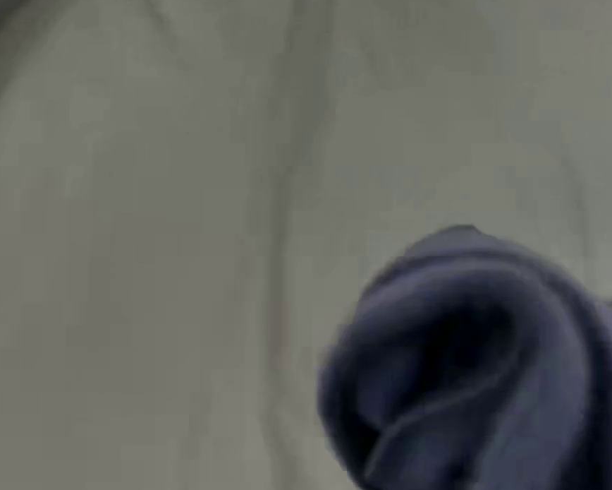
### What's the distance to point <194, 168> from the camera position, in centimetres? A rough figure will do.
It's about 29 centimetres away.

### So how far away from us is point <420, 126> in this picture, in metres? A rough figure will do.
About 0.29 metres from the camera.

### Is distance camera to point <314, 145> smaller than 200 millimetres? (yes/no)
No

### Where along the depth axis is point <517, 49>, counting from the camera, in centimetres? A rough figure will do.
Looks like 35 centimetres.

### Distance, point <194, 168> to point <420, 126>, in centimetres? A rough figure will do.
Roughly 17 centimetres in a straight line.

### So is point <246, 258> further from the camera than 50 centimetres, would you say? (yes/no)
No

